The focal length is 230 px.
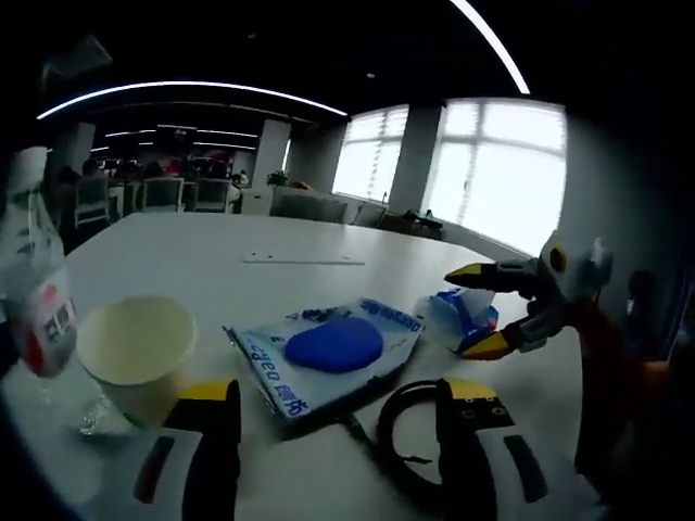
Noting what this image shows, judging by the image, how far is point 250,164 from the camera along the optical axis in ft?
16.101

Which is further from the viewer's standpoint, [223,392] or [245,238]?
[245,238]

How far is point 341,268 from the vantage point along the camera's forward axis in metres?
0.514

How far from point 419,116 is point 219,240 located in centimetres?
351.2

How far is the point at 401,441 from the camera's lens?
0.143 meters

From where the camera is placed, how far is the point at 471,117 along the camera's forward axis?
2105 mm

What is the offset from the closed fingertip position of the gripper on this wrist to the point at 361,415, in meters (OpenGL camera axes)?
(0.016, -0.065, -0.041)

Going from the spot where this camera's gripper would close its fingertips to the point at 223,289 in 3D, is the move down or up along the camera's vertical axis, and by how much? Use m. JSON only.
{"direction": "up", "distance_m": 0.030}

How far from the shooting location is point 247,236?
0.604m

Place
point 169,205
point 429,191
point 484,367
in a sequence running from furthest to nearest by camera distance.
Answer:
point 429,191, point 169,205, point 484,367

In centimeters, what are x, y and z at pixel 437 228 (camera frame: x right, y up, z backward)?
(108.4, 54.8, -251.2)

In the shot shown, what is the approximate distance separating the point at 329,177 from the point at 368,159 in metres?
1.149

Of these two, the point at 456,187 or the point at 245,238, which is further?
the point at 456,187

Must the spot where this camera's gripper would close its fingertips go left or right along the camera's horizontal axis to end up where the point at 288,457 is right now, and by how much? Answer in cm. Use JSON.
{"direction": "left", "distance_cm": 3.5}

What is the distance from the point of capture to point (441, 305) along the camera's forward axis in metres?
0.301

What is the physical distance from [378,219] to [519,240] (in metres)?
1.756

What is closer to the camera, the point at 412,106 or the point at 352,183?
the point at 412,106

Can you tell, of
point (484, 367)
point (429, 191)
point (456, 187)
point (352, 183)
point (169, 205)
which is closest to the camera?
point (484, 367)

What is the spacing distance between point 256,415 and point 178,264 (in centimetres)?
33.3

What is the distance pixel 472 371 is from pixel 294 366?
21.8cm

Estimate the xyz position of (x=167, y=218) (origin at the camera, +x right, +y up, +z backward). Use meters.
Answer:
(-0.643, 0.205, -0.636)

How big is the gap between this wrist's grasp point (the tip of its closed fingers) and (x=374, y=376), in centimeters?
7.5

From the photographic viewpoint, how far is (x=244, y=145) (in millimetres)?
4603

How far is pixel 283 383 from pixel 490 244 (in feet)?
8.101

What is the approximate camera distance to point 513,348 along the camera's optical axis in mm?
174

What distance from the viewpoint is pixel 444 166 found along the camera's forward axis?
256.5 centimetres

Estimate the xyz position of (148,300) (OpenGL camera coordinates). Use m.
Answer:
(-0.121, -0.015, -0.103)
